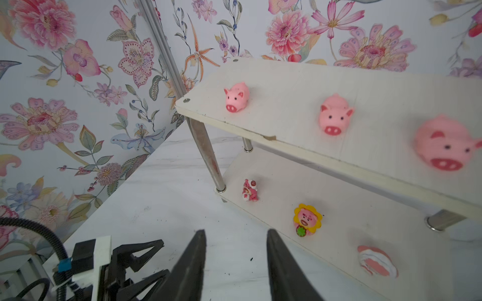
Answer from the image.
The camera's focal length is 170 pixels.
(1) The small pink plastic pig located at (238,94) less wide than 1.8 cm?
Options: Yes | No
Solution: No
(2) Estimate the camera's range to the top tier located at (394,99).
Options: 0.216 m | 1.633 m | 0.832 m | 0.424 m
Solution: 0.216 m
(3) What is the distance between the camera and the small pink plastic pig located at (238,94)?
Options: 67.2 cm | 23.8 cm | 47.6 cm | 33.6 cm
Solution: 23.8 cm
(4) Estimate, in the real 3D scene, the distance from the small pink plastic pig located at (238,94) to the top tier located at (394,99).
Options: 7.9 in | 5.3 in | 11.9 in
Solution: 7.9 in
